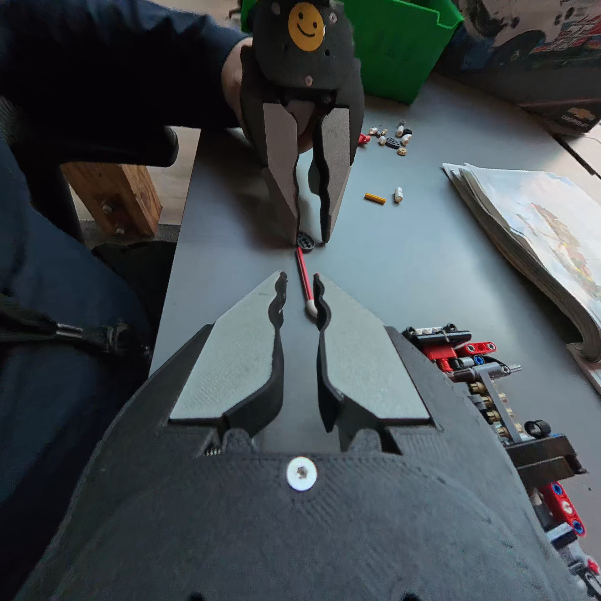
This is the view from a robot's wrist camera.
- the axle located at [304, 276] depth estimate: 20.4 cm
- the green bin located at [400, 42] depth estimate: 35.2 cm
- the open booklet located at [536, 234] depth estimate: 26.1 cm
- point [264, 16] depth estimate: 16.3 cm
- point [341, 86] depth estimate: 18.9 cm
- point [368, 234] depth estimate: 24.9 cm
